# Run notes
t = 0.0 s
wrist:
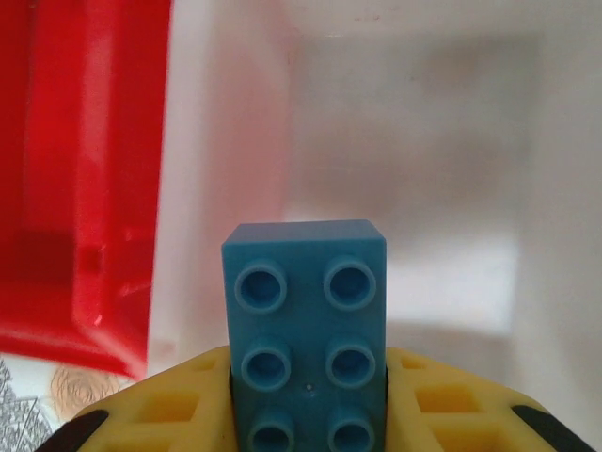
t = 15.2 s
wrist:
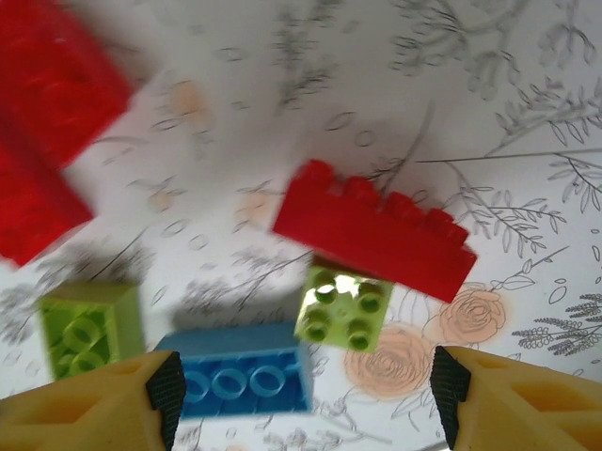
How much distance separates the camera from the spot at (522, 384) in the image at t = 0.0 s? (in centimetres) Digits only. 14.6
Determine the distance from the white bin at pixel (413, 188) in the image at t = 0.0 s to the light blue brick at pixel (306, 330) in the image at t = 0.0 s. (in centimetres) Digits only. 9.9
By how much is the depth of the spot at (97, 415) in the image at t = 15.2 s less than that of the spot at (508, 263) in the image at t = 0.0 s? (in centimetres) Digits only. 8.3
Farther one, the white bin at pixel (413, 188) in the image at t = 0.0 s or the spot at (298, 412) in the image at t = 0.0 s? white bin at pixel (413, 188) in the image at t = 0.0 s
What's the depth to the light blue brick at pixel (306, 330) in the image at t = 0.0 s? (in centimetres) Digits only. 6.9
